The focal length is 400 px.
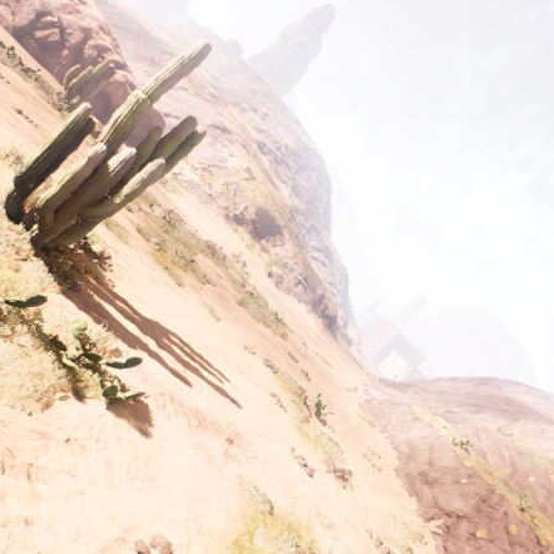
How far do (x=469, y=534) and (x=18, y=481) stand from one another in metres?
11.6

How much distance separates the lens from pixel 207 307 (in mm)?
11612

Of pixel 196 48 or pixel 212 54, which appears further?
pixel 212 54

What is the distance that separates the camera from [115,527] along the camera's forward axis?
11.2ft

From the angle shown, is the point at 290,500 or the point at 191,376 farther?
the point at 191,376

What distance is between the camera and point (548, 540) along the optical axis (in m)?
10.7

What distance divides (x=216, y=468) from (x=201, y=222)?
23.5 meters

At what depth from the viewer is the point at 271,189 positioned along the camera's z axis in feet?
170

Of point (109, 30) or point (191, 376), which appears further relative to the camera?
point (109, 30)

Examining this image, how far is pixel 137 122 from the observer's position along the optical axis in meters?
6.13

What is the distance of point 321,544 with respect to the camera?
5914 millimetres

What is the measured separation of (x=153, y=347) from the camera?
22.1 ft

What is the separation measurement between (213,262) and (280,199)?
35.0 m

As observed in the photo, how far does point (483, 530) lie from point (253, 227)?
29.8 m

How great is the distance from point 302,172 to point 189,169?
44777 millimetres

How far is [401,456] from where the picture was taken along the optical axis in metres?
14.6

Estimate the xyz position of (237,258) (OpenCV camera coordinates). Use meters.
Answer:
(-2.51, -1.21, 26.88)

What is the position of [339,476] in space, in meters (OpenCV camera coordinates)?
(1.39, 4.41, 8.69)

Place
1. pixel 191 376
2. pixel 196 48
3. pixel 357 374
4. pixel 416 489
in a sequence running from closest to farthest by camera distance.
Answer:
1. pixel 196 48
2. pixel 191 376
3. pixel 416 489
4. pixel 357 374

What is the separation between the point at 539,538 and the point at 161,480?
12.1 m

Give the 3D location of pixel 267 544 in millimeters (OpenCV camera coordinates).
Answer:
(-97, 3184, 4739)

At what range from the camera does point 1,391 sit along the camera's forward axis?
3.49 meters

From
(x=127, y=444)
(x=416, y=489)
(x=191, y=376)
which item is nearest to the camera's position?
(x=127, y=444)
